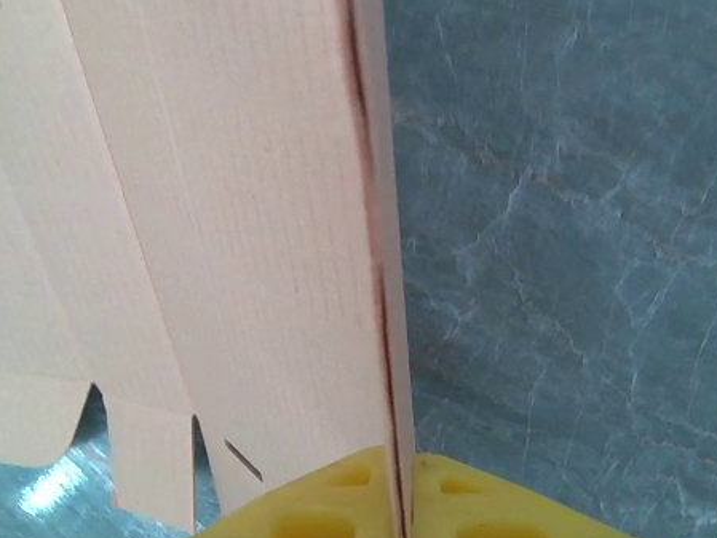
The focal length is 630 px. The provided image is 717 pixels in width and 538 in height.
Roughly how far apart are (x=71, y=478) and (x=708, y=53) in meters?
0.299

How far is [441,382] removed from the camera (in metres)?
0.241

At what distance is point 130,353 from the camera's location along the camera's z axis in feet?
0.663

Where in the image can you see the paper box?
[216,157]

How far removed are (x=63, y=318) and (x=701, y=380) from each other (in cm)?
23.0

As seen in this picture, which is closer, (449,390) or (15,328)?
(15,328)

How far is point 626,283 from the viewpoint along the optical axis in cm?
23.6

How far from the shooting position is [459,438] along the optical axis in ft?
0.789

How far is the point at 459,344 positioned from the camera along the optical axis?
24.0cm

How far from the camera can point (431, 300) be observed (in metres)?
0.241

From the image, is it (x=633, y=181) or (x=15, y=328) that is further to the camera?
(x=633, y=181)

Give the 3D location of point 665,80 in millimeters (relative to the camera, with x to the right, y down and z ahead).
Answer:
(121, -75, 234)

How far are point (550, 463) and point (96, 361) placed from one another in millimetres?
167

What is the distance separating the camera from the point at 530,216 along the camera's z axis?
238 mm

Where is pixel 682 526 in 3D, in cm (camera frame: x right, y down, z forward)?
(12.6, 10.1, 23.5)

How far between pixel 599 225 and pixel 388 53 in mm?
107

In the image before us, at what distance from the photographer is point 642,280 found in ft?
0.773
